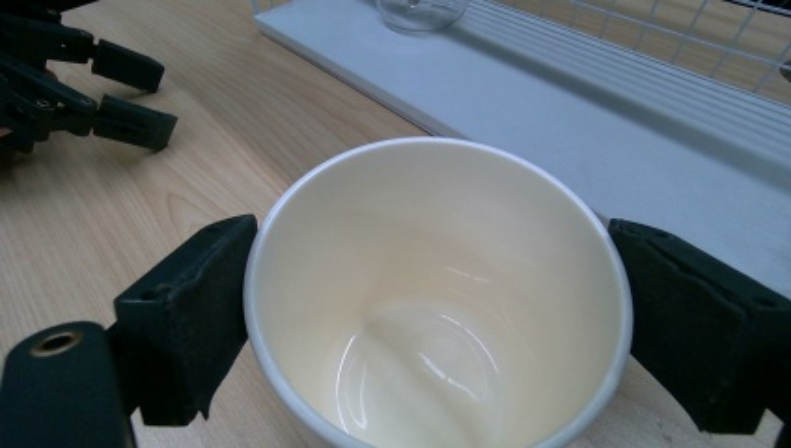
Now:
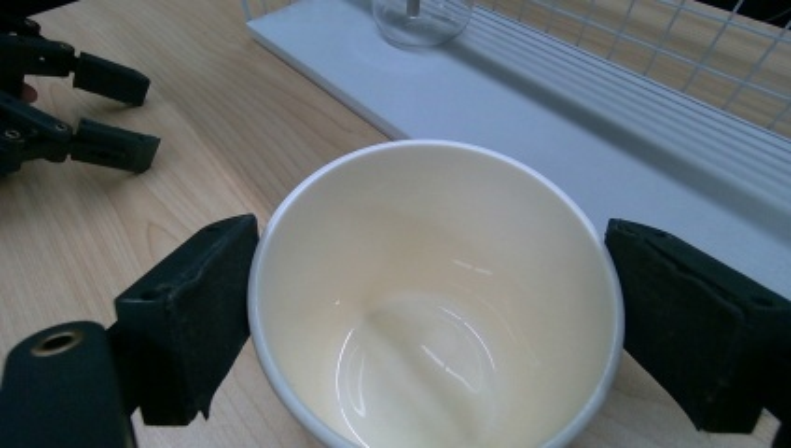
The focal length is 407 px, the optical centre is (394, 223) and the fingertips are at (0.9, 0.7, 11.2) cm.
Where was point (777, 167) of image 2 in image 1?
[765, 122]
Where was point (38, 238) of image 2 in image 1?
[61, 210]
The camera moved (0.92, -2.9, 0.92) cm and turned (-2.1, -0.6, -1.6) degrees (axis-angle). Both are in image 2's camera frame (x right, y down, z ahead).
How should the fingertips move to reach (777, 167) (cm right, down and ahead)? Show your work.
Same point in image 1: (765, 122)
Lens distortion: small
Without the rotation = (765, 122) rotated by (2.1, 0.6, 1.6) degrees = (779, 116)
Shift in y = 116 − 167 = -51 px
Pixels from centre = 116 − 223 = -107 px
Depth = (focal length × move down − pixels from centre × move ahead) / shift = (407 × (-2.9) − (-107) × 0.92) / (-51) = (-1180.3 − (-98.44)) / (-51) = -1081.86 / (-51) = 21.2 cm
Right of the camera ≈ 20.1 cm
Down from the camera ≈ -3.0 cm
Offset = (right, down, depth) − fingertips = (20.1, -3.0, 21.2) − (0.9, 0.7, 11.2) = (19.2, -3.7, 10.0) cm
Between the fingers? no
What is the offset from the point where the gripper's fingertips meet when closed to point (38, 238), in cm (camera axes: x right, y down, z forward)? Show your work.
Same point in image 1: (61, 210)
Lens distortion: small
Without the rotation = (61, 210) rotated by (2.1, 0.6, 1.6) degrees = (68, 186)
Shift in y = 186 − 238 = -52 px
Pixels from centre = 186 − 223 = -37 px
Depth = (focal length × move down − pixels from centre × move ahead) / shift = (407 × (-2.9) − (-37) × 0.92) / (-52) = (-1180.3 − (-34.04)) / (-52) = -1146.26 / (-52) = 22.0 cm
Right of the camera ≈ -19.5 cm
Down from the camera ≈ 0.8 cm
Offset = (right, down, depth) − fingertips = (-19.5, 0.8, 22.0) − (0.9, 0.7, 11.2) = (-20.4, 0.1, 10.8) cm
Between the fingers? no
